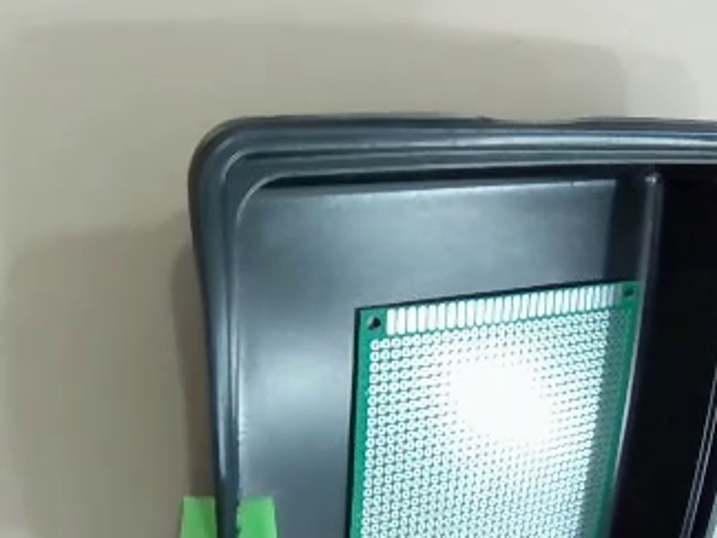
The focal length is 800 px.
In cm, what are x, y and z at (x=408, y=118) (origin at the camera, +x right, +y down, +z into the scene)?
(0.8, -2.3, 12.0)

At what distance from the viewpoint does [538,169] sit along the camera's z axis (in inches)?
6.40

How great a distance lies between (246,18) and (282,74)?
0.013 meters

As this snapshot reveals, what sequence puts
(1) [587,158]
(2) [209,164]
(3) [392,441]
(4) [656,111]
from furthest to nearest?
(4) [656,111]
(3) [392,441]
(1) [587,158]
(2) [209,164]

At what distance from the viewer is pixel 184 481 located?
16.1cm

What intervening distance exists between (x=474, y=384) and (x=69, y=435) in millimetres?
85

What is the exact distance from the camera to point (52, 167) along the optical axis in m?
0.136

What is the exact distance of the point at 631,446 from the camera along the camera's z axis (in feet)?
0.624

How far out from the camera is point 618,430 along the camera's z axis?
0.625 ft

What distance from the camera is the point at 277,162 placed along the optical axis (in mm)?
113

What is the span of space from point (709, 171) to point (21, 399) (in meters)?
0.152

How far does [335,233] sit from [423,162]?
2.8 cm

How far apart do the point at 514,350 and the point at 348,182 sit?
0.054 meters

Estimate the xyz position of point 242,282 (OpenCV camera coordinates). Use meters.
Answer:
(-0.021, 0.002, 0.144)

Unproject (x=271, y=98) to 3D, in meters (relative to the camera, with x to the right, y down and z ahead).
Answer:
(-0.016, -0.033, 0.152)

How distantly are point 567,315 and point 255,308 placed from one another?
7.2cm

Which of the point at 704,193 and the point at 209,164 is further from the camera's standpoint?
the point at 704,193

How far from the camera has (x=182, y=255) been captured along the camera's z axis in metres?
0.151

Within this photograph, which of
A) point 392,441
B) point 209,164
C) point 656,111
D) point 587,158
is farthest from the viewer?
point 656,111

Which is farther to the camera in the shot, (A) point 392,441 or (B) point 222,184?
(A) point 392,441

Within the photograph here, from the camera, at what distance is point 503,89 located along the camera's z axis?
0.573ft

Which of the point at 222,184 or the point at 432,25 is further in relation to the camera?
the point at 432,25

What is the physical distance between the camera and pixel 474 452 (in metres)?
0.173
